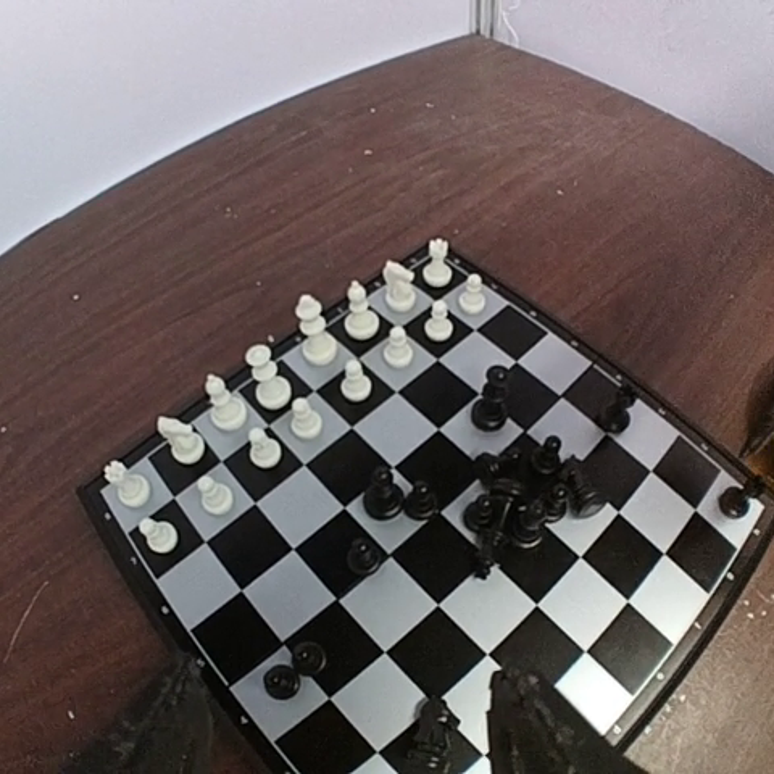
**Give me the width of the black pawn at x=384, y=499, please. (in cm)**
1.9 cm

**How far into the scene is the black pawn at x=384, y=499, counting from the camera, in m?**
0.248 m

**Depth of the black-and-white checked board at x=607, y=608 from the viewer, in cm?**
21.5 cm

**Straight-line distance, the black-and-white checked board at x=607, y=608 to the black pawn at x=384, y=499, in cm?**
11.6 cm

